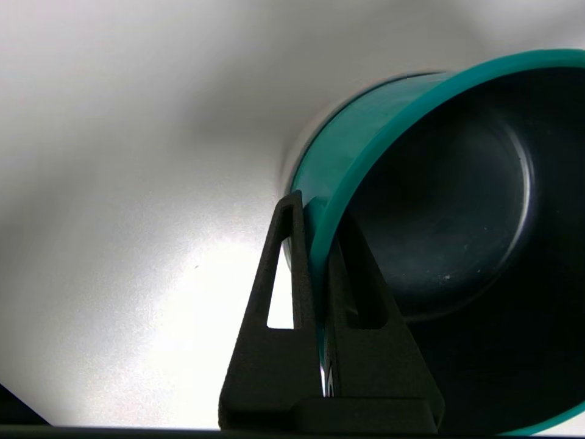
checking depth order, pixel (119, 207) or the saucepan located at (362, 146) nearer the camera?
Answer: The saucepan located at (362, 146)
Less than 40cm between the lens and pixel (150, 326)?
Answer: Yes
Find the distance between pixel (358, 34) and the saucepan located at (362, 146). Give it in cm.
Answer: ~15.1cm
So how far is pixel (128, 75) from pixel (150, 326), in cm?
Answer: ~13.1cm
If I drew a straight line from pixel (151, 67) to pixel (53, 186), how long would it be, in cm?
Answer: ~7.5cm
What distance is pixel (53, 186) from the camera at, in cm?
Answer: ~18.8cm
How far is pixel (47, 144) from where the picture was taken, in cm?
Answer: ~18.4cm
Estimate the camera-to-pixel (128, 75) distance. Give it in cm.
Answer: ~18.6cm
